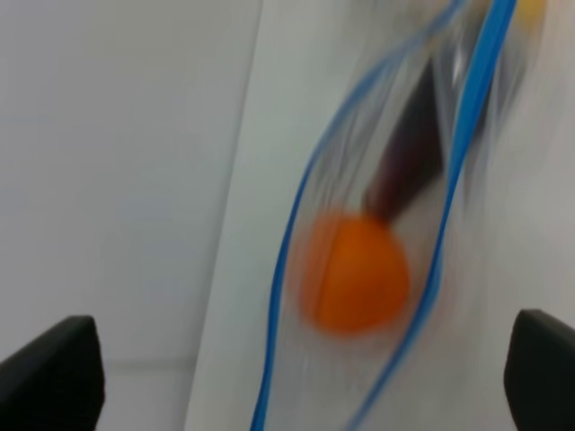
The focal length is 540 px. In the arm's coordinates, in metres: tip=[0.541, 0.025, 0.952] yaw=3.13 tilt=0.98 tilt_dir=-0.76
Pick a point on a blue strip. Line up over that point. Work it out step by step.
Blue strip: pixel (392, 60)
Spot straight below the gripper: right of the image
Offset right in the image: about -0.119 m
Offset up in the image: about 0.186 m
Image right, in the arm's axes = (cos(yaw), sin(yaw)) = (cos(3.13), sin(3.13)) = (-1.000, 0.012)
Image up, in the arm's axes = (-sin(yaw), cos(yaw)) = (-0.012, -1.000)
Move = offset right * image right + offset up * image up = -0.119 * (-1.000, 0.012) + 0.186 * (-0.012, -1.000) = (0.117, -0.187) m
New position = tip + move = (0.541, 0.025) + (0.117, -0.187) = (0.658, -0.162) m
Length of the move = sqrt(0.117^2 + (-0.187)^2) = 0.221 m
Lined up already (within 0.02 m)? 0.221 >= 0.02, so no
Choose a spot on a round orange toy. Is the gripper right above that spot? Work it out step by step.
Round orange toy: pixel (348, 285)
Spot straight below the gripper: right of the image
Offset right in the image: about -0.170 m
Offset up in the image: about 0.033 m
Image right, in the arm's axes = (cos(yaw), sin(yaw)) = (cos(3.13), sin(3.13)) = (-1.000, 0.012)
Image up, in the arm's axes = (-sin(yaw), cos(yaw)) = (-0.012, -1.000)
Move = offset right * image right + offset up * image up = -0.170 * (-1.000, 0.012) + 0.033 * (-0.012, -1.000) = (0.170, -0.035) m
New position = tip + move = (0.541, 0.025) + (0.170, -0.035) = (0.711, -0.010) m
Length of the move = sqrt(0.170^2 + (-0.035)^2) = 0.174 m
Lined up (within 0.02 m)? 0.174 >= 0.02, so no
